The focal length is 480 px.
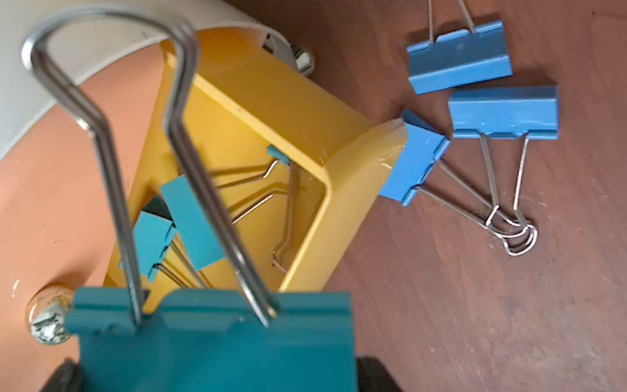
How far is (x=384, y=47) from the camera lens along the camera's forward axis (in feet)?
1.049

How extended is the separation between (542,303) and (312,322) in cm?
27.8

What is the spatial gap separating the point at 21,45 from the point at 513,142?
26.6cm

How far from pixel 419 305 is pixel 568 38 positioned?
181 millimetres

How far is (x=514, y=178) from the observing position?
1.028 ft

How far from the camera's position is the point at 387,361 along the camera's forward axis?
1.267 feet

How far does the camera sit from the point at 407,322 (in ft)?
1.218

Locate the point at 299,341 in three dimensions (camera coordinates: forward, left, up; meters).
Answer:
(0.085, 0.003, -0.022)

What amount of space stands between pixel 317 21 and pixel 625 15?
0.168 m

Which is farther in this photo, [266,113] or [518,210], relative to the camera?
[518,210]

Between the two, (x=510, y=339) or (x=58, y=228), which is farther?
(x=510, y=339)

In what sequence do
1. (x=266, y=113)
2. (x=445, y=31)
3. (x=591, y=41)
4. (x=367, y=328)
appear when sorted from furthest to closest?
(x=367, y=328), (x=445, y=31), (x=591, y=41), (x=266, y=113)

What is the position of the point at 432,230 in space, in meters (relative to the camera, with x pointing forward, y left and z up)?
(0.343, -0.073, -0.018)

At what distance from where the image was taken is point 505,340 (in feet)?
1.132

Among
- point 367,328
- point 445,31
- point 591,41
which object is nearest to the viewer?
point 591,41

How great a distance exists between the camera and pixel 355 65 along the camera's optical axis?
1.085 ft

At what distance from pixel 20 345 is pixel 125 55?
131 millimetres

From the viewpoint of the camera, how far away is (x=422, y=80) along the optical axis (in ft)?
0.972

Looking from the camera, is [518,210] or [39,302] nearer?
[39,302]

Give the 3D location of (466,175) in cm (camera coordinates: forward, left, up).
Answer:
(32.4, -9.0, 1.5)

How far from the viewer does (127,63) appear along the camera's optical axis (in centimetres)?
16.7

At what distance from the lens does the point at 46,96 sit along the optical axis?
0.151 metres

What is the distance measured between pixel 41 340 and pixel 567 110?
286 mm
